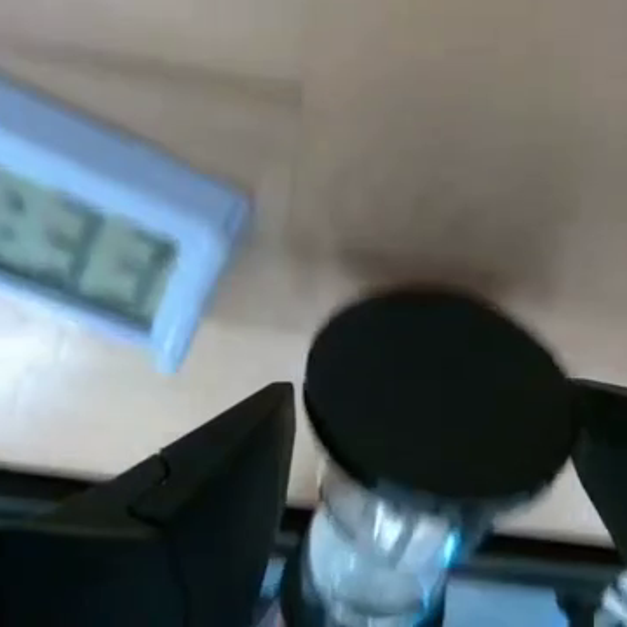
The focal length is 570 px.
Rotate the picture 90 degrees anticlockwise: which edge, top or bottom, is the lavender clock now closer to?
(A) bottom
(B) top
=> A
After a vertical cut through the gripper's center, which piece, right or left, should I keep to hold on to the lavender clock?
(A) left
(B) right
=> A
